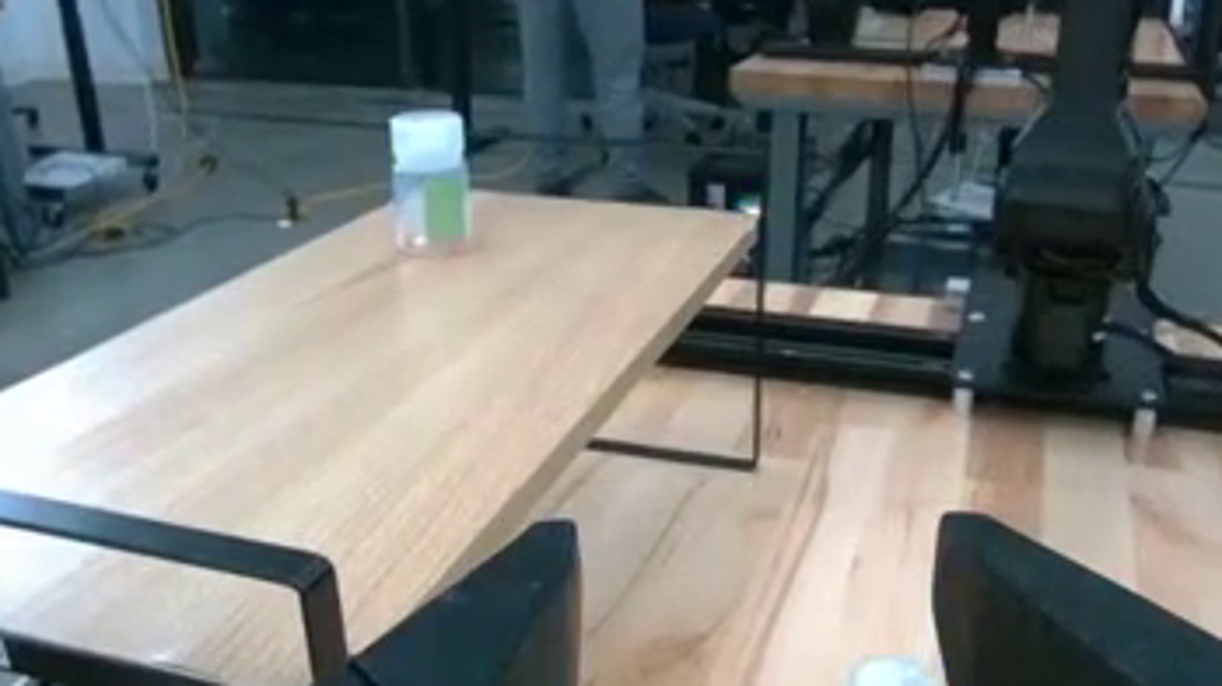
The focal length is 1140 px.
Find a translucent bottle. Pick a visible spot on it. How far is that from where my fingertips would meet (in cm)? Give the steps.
Where the fingertips would meet: pixel (757, 571), depth ≈ 11.0 cm
Translucent bottle: pixel (435, 218), depth ≈ 51.8 cm
Forward = object depth − fingertip depth = 51.8 − 11.0 = 40.8 cm
Right of the fingertips ≈ -10.9 cm
Down from the fingertips ≈ -9.0 cm
Straight-line distance = √(forward² + right² + down²) = √(40.8² + (-10.9)² + (-9.0)²) = 43.2 cm
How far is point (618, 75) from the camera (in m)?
3.385
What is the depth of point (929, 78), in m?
1.933
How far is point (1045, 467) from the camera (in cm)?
64.1
